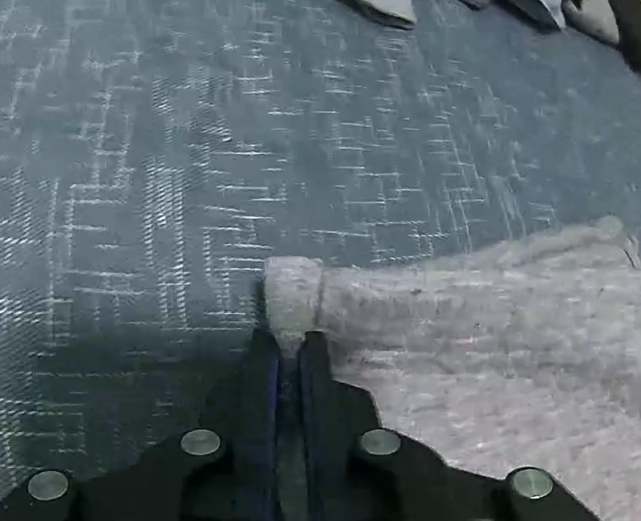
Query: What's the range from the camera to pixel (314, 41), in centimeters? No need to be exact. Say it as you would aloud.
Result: Nineteen centimetres
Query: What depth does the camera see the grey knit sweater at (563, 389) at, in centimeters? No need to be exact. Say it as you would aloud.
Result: Sixteen centimetres
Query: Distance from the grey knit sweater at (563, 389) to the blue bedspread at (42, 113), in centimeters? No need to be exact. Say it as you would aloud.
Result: Twenty centimetres
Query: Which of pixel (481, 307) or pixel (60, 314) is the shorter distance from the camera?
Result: Pixel (60, 314)
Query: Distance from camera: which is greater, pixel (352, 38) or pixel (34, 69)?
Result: Pixel (352, 38)
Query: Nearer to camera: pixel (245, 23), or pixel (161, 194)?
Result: Pixel (161, 194)
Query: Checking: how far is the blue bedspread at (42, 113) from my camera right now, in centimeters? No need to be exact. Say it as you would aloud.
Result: Thirteen centimetres
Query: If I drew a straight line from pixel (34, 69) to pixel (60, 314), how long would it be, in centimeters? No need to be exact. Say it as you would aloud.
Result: Nine centimetres
